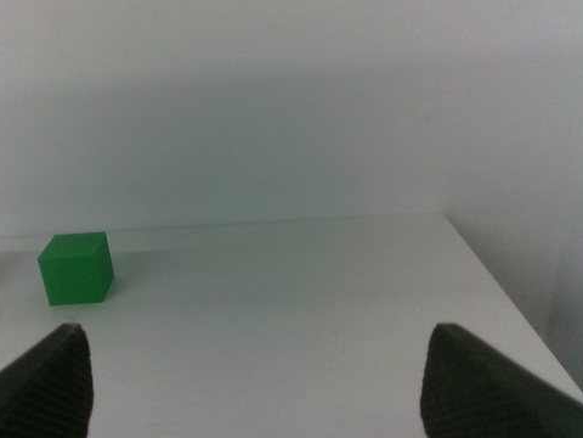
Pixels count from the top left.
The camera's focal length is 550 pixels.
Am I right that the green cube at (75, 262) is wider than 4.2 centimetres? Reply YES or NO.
YES
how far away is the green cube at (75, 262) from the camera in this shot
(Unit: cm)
~49.9 centimetres
